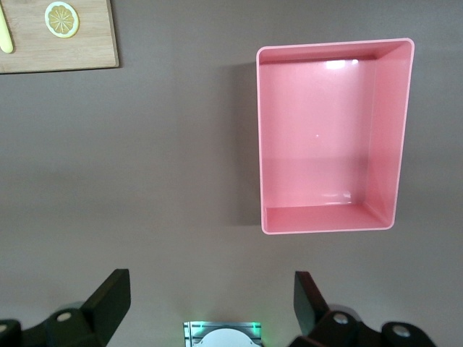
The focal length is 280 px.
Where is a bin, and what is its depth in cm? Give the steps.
Position in the image: (387, 130)
Opposite edges: (334, 43), (340, 230)
Span in pixels = √((340 - 334)² + (230 - 43)²) = 187 px
Physical span ≈ 32.2 cm
Depth = focal length · physical span / span in pixels = 280 · 32.2 / 187 = 48.2 cm
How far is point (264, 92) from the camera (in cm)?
54.2
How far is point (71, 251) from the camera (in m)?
0.653
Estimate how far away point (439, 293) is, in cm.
65.8
